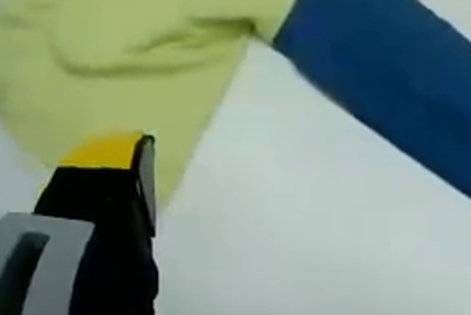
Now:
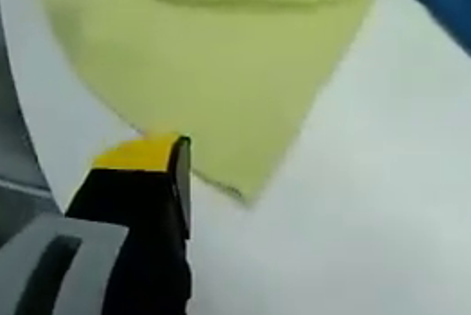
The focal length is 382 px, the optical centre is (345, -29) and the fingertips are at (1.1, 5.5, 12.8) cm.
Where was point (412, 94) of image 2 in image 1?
[278, 138]
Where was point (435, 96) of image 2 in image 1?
[299, 138]
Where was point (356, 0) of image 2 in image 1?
[227, 60]
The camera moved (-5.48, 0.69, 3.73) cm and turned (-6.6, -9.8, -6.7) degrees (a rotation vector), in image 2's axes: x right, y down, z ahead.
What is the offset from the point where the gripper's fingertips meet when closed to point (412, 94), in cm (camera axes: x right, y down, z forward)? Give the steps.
Same point in image 1: (278, 138)
Lens distortion: too large to triangulate
Depth by eye ≈ 21.5 cm
Right of the camera ≈ 3.9 cm
Down from the camera ≈ 7.3 cm
Offset = (right, down, depth) − fingertips = (3.9, 7.3, 21.5) − (1.1, 5.5, 12.8) = (2.8, 1.8, 8.7) cm
If I closed now, would that point be between the fingertips? no
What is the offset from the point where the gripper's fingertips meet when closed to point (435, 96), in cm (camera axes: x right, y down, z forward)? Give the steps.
Same point in image 1: (299, 138)
Lens distortion: too large to triangulate
Depth by eye ≈ 21.4 cm
Right of the camera ≈ 5.4 cm
Down from the camera ≈ 7.4 cm
Offset = (right, down, depth) − fingertips = (5.4, 7.4, 21.4) − (1.1, 5.5, 12.8) = (4.3, 1.9, 8.6) cm
If I closed now, would that point be between the fingertips? no
